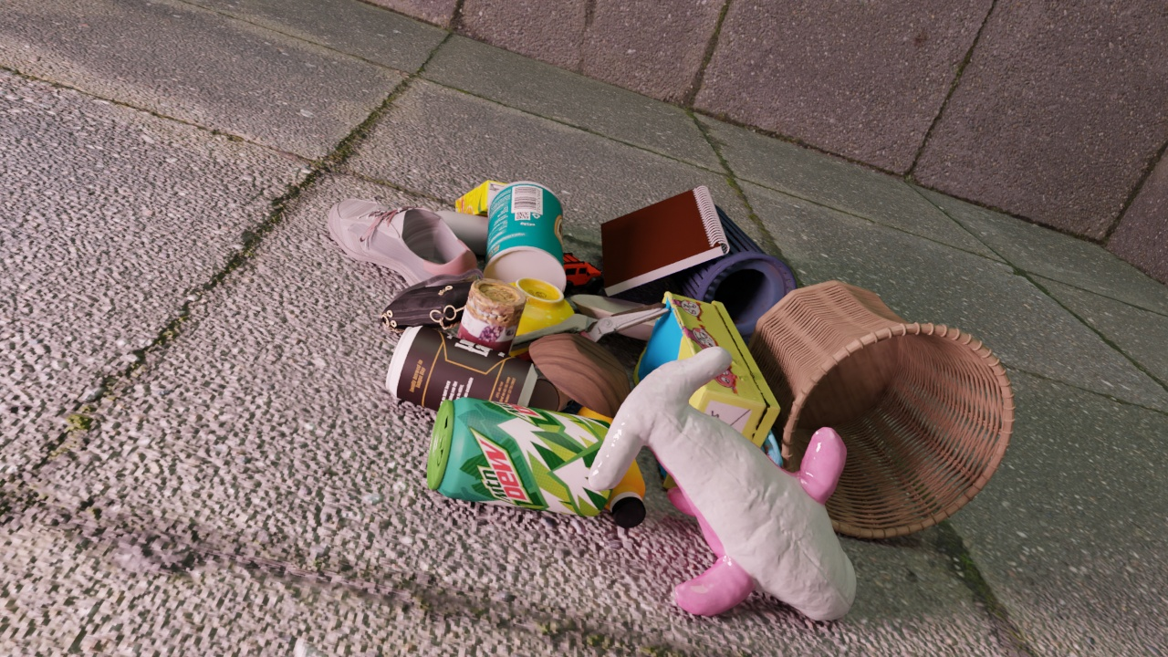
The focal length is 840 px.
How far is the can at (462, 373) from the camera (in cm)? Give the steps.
Edges: (391, 357), (531, 398)
Real size ~ 13.6 cm
Apparent size = sqrt((531 - 391)**2 + (398 - 357)**2) = 146 px
Distance = focal length * real size / apparent size = 840 * 13.6 / 146 = 78.2 cm
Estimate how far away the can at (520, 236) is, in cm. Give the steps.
Edges: (525, 181), (525, 278)
Real size ~ 12.1 cm
Apparent size = 278 - 181 = 97 px
Distance = focal length * real size / apparent size = 840 * 12.1 / 97 = 104.8 cm
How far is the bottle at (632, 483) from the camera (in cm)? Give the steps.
Edges: (589, 408), (628, 529)
Real size ~ 11.6 cm
Apparent size = sqrt((628 - 589)**2 + (529 - 408)**2) = 127 px
Distance = focal length * real size / apparent size = 840 * 11.6 / 127 = 76.7 cm
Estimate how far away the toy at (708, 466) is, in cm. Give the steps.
Edges: (716, 347), (716, 615)
Real size ~ 22.4 cm
Apparent size = 615 - 347 = 268 px
Distance = focal length * real size / apparent size = 840 * 22.4 / 268 = 70.2 cm
